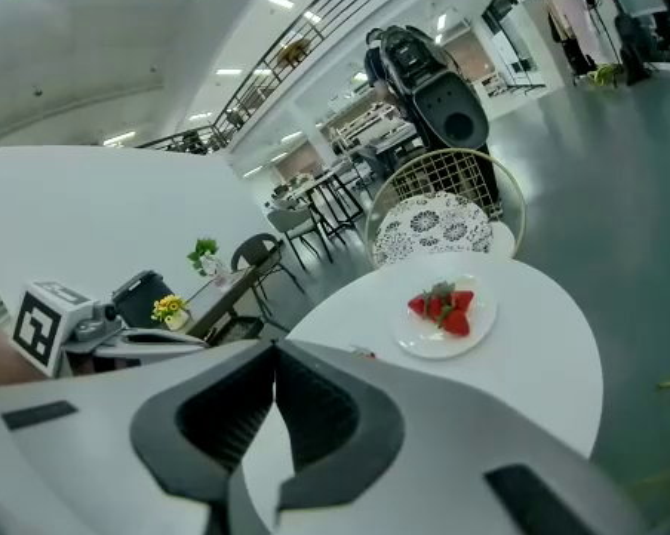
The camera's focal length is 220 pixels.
Guess how far the spot at (440, 338) is from the lens. Report lengths in inches. Round it. Number only.
Answer:
12
the depth at the spot at (169, 313) in inches? Round it. Number only.
Answer:
37
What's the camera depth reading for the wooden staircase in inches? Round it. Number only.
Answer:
no wooden staircase in this image
Identify whichever of the spot at (323, 120) and the plate lies farther from the camera.
Answer:
spot at (323, 120)
